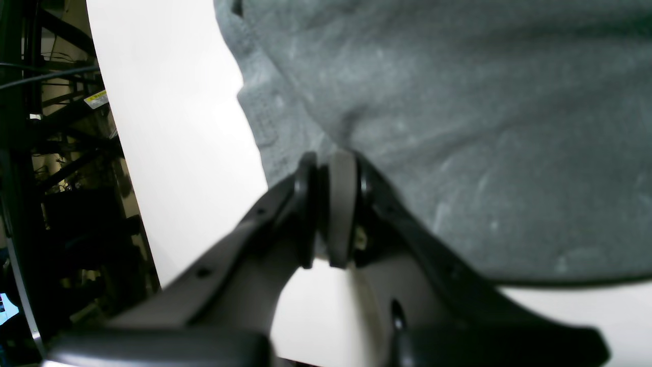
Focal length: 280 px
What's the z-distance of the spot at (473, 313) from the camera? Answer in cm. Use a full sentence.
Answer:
The spot at (473, 313) is at a depth of 5.0 centimetres.
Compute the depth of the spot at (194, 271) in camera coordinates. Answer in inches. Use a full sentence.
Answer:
The camera is separated from the spot at (194, 271) by 2.4 inches.
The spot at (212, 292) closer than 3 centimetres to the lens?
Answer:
no
